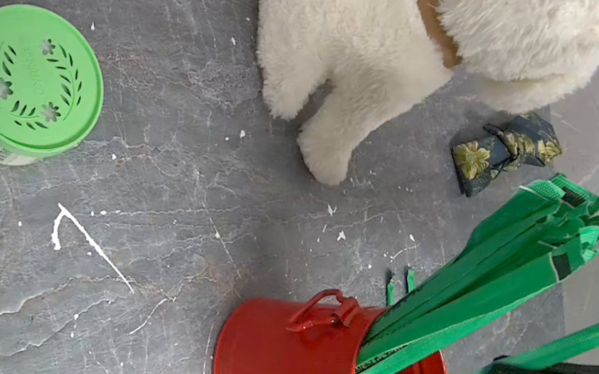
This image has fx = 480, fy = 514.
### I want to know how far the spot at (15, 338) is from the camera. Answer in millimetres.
About 225 millimetres

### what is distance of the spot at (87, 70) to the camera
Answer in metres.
About 0.226 metres

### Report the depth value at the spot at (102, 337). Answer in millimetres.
About 262 millimetres

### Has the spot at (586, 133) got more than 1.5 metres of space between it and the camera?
No

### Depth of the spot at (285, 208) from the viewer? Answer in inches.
About 15.3 inches

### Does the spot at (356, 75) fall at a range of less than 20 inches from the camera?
Yes

